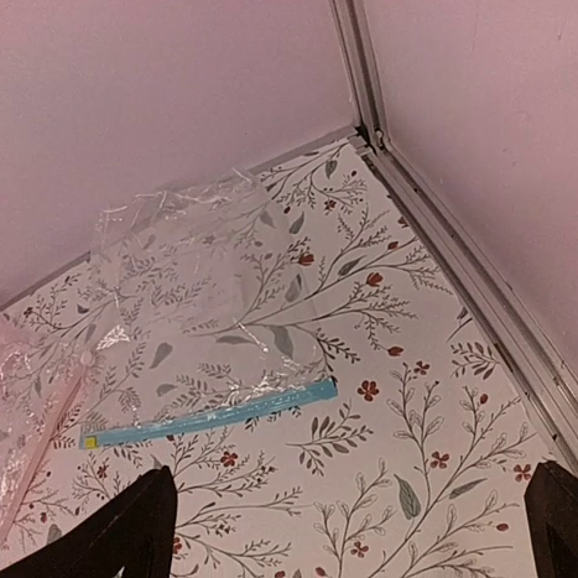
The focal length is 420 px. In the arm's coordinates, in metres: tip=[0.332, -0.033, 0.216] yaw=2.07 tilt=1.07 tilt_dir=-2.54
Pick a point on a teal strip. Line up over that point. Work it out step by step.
Teal strip: pixel (321, 391)
Going straight down, the gripper lands at: (410, 523)
Offset right in the image ~ -0.064 m
Offset up in the image ~ 0.109 m
Image right, in the arm's axes = (cos(yaw), sin(yaw)) = (cos(2.07), sin(2.07)) = (-0.479, 0.878)
Image up, in the arm's axes = (-sin(yaw), cos(yaw)) = (-0.878, -0.479)
Move = offset right * image right + offset up * image up = -0.064 * (-0.479, 0.878) + 0.109 * (-0.878, -0.479) = (-0.065, -0.108) m
Goal = tip + move = (0.332, -0.033) + (-0.065, -0.108) = (0.267, -0.141) m
Length of the move = sqrt((-0.065)**2 + (-0.108)**2) = 0.126 m
Lined up before moving (within 0.02 m)? 0.126 >= 0.02, so no
